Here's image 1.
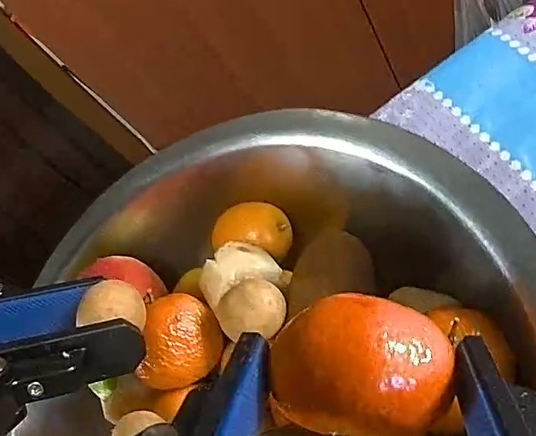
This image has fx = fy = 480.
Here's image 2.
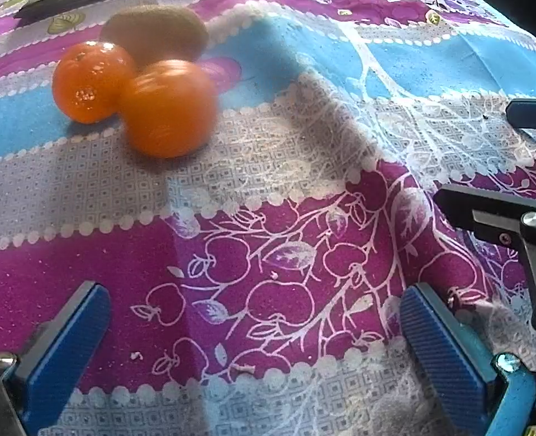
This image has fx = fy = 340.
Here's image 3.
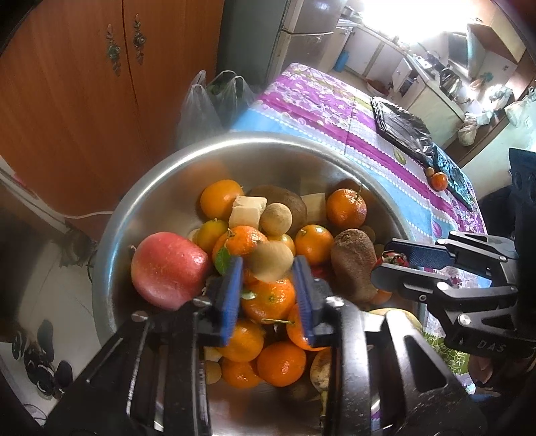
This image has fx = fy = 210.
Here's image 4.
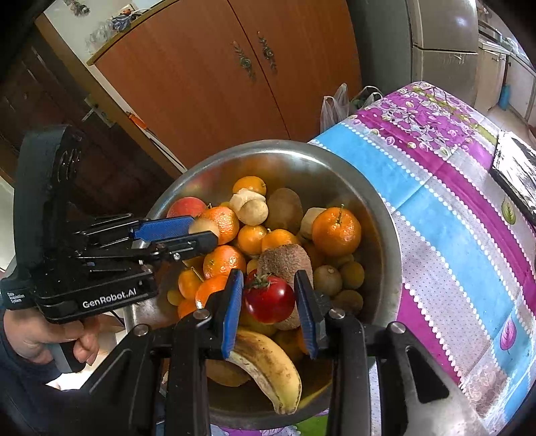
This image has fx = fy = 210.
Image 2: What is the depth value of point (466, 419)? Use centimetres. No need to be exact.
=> Maybe 6 centimetres.
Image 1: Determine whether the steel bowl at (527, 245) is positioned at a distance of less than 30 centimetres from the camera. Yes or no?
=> yes
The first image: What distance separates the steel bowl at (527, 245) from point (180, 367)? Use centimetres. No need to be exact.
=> Roughly 14 centimetres in a straight line.
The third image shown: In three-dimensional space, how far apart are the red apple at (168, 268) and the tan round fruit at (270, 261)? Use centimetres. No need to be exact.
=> Straight line: 7 centimetres.
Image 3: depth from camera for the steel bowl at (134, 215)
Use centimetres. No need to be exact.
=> 14 centimetres.
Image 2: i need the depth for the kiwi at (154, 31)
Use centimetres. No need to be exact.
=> 16 centimetres, roughly.
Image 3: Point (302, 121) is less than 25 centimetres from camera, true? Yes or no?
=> no
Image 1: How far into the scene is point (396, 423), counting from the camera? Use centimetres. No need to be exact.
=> Depth: 9 centimetres.
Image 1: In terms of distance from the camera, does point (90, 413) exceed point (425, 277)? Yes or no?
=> yes
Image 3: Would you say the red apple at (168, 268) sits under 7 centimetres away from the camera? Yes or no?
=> no
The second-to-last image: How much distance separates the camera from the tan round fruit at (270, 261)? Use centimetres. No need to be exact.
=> It's 11 centimetres away.
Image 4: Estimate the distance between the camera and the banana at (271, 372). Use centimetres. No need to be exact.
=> 11 centimetres from the camera.
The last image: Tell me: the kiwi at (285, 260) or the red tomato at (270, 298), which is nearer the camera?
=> Pretty sure it's the red tomato.
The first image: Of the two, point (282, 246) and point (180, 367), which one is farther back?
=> It's point (282, 246).
